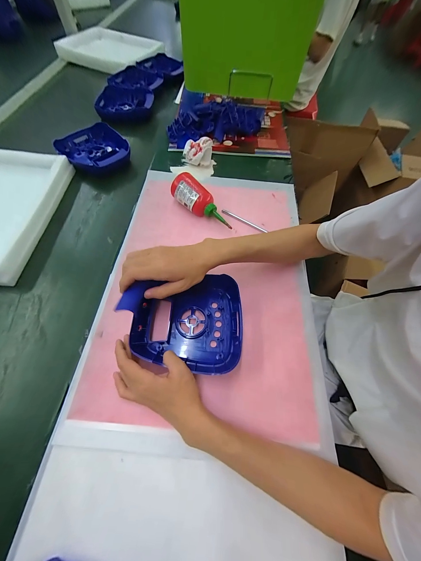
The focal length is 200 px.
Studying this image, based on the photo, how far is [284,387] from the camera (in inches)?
13.12

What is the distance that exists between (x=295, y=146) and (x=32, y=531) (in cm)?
138.3

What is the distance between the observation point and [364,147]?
1067 millimetres

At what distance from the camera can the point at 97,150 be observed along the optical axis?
578 mm

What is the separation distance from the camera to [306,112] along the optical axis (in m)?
1.346

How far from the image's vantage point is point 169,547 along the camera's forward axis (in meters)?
0.249

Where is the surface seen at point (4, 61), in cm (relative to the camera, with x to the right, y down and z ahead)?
(-101.1, -107.3, 99.8)

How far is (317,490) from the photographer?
0.235 meters

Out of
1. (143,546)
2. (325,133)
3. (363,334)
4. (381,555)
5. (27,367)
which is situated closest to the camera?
(381,555)

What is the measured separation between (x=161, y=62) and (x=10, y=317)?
103.8 centimetres

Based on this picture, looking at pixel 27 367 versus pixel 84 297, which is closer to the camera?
pixel 27 367

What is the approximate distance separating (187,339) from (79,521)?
25.0 cm

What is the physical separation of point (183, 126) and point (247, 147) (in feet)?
0.689

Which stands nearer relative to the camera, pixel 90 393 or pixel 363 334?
pixel 90 393

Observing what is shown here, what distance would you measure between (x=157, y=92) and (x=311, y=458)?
3.385ft

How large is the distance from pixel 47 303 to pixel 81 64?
1032 millimetres

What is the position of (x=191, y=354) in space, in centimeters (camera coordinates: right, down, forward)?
(-3.1, 12.3, 33.9)

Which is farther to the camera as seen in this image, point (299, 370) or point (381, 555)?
point (299, 370)

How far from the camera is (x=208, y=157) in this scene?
0.550m

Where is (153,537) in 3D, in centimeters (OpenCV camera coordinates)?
(-7.0, 31.6, 25.1)

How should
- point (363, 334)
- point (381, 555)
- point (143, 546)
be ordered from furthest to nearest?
point (363, 334)
point (143, 546)
point (381, 555)

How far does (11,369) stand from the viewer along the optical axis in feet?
1.093

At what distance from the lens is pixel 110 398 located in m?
0.311
